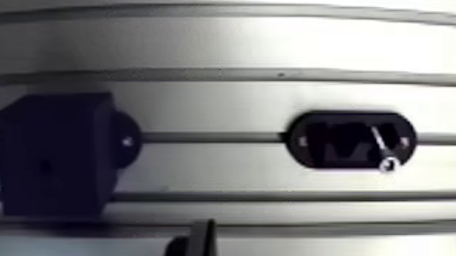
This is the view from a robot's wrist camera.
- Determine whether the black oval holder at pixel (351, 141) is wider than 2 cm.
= yep
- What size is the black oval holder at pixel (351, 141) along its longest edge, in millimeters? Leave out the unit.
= 110
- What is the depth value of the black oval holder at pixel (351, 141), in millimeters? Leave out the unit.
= 398
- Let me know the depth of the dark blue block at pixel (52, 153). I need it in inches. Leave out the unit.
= 13.5
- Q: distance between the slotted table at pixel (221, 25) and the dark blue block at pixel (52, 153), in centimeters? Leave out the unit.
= 15.5
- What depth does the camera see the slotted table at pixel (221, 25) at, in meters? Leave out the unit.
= 0.391
